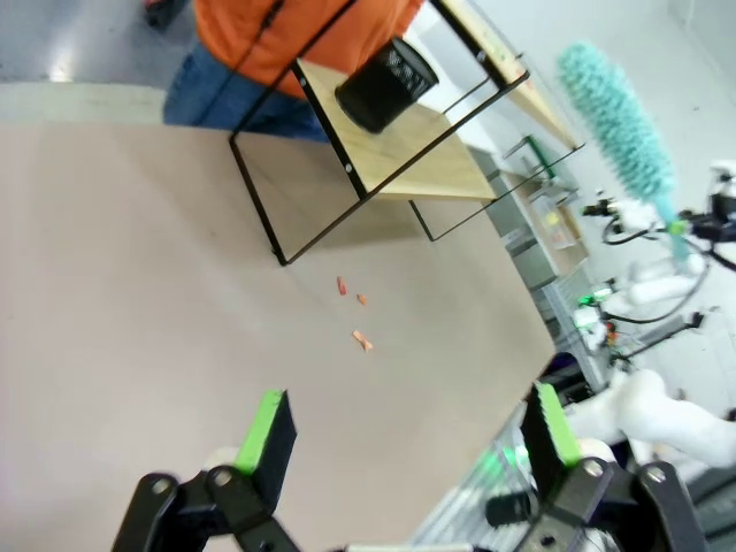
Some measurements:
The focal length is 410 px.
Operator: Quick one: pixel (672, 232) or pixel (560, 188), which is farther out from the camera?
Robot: pixel (560, 188)
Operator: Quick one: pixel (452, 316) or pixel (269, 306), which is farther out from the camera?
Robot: pixel (452, 316)
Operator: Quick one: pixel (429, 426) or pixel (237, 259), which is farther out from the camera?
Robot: pixel (429, 426)
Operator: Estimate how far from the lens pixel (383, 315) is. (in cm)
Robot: 63.9
